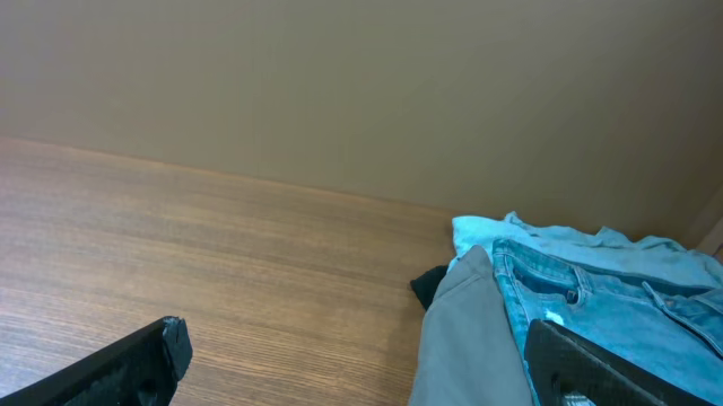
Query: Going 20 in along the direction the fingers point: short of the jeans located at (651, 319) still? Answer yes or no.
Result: No
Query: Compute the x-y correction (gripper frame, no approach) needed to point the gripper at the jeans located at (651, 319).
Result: It's 31.5 cm to the right and 20.7 cm down in the gripper's frame.
